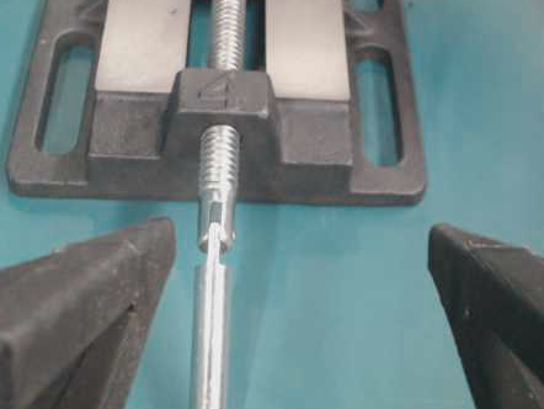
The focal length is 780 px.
Estimate the camera's range to the screw handle @ <212, 351>. Reply in plain English.
I'd say 24.0 cm.
Estimate the camera's range to the point at <225, 328>. Reply in plain English.
I'd say 24.5 cm.
Estimate the camera's range to the point at <264, 53>. Reply in plain English.
I'd say 32.5 cm.
